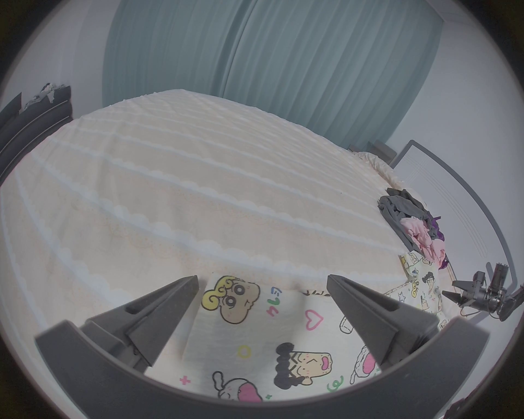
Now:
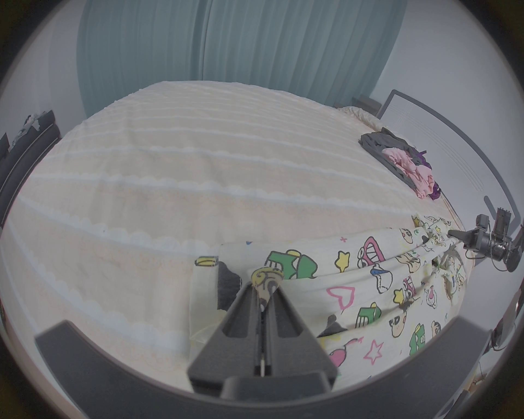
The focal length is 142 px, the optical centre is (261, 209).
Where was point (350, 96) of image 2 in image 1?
[366, 139]
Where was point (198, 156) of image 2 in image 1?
[171, 251]
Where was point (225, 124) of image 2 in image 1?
[226, 176]
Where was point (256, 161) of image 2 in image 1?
[259, 271]
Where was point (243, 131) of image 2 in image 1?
[250, 195]
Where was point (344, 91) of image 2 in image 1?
[361, 134]
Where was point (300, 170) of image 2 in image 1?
[316, 285]
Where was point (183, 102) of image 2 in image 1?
[187, 125]
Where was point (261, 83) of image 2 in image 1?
[280, 113]
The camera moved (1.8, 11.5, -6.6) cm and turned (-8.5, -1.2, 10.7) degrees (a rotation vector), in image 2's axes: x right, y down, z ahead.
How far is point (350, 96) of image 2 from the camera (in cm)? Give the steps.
Match in image 1: (366, 139)
Lens distortion: too large to triangulate
Depth by eye ≈ 115.0 cm
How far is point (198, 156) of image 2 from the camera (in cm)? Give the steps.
Match in image 1: (171, 251)
Lens distortion: too large to triangulate
Depth by eye ≈ 19.4 cm
